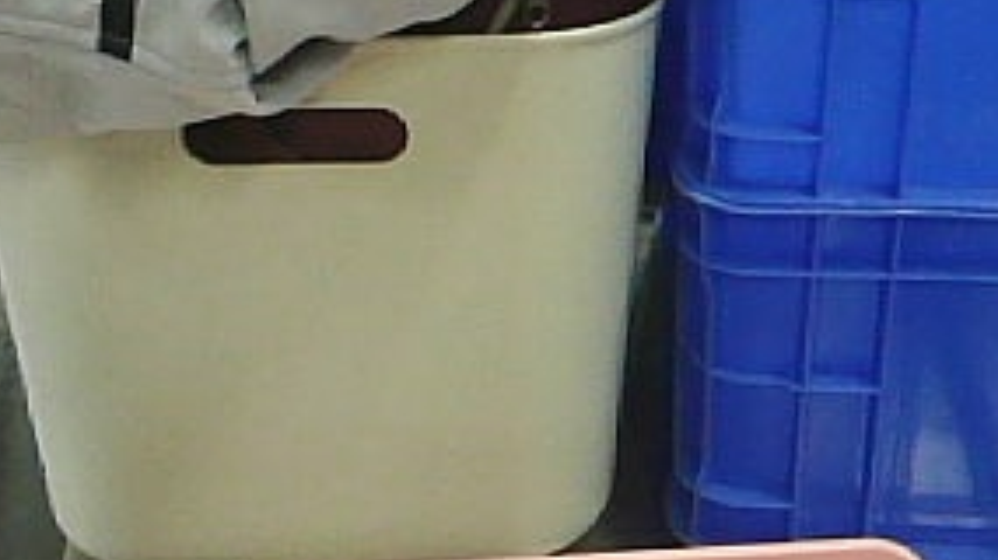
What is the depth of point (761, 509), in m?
0.68
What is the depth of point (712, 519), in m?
0.69
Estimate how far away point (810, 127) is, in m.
0.61
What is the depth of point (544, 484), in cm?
66.5
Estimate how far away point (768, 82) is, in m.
0.60
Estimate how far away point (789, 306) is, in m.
0.64
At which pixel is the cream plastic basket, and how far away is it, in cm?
(379, 309), 62.6 cm
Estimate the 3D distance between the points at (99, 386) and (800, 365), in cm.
26.1
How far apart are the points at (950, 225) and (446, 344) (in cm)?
18.8
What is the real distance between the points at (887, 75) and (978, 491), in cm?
18.1
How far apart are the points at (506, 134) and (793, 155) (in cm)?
10.4
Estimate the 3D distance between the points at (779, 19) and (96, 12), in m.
0.23
